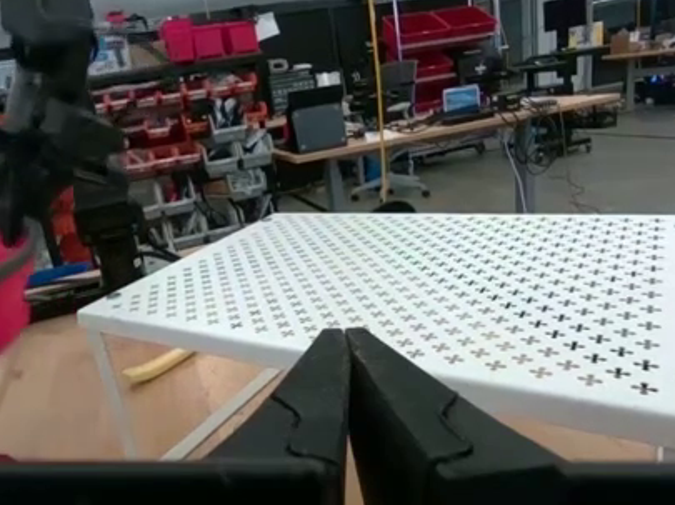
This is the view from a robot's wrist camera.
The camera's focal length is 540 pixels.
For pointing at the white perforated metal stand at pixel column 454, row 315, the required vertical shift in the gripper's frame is down.
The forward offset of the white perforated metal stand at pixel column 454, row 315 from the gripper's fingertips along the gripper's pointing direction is 12.9 centimeters.
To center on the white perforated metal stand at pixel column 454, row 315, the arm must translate right.
